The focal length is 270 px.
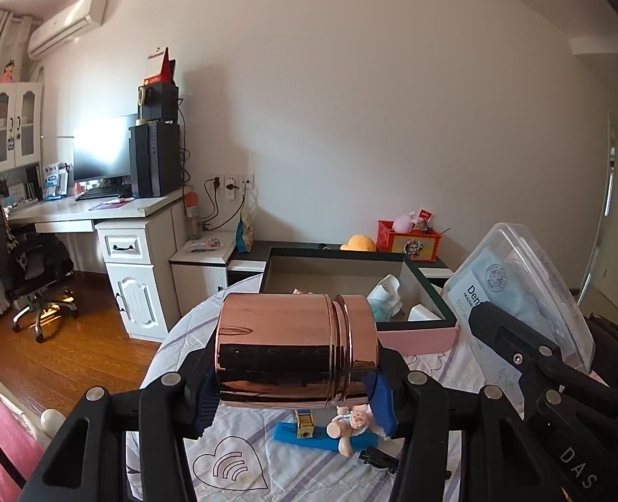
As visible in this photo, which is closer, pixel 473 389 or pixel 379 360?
pixel 379 360

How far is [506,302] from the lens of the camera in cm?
9.9

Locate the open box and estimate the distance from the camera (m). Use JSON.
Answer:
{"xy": [429, 293], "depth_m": 0.413}

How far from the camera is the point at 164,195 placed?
3.817 feet

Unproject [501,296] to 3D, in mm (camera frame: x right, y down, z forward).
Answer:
(92, 21, 102)

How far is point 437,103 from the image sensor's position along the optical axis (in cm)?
130.5

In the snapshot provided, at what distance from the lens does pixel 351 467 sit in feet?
0.614

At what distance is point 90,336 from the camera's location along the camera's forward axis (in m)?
1.127

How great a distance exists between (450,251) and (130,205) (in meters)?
1.863

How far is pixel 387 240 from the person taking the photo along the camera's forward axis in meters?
1.388

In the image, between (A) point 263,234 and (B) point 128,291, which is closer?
(B) point 128,291

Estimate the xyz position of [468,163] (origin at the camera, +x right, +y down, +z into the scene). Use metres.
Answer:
(1.017, -0.553, 1.434)

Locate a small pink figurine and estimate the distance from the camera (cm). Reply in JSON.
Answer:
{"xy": [352, 429], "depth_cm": 20.0}

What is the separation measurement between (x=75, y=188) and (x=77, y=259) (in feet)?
2.157

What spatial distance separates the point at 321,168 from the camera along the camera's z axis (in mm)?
1426

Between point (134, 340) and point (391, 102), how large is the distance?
6.356 ft

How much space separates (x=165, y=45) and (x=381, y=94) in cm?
132.0

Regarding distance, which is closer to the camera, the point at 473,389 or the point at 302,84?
the point at 473,389

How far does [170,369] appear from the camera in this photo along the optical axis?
0.276 meters

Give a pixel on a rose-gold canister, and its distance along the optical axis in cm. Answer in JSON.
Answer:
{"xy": [295, 350], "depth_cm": 8.1}

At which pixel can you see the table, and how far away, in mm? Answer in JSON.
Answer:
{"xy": [298, 485], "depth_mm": 167}
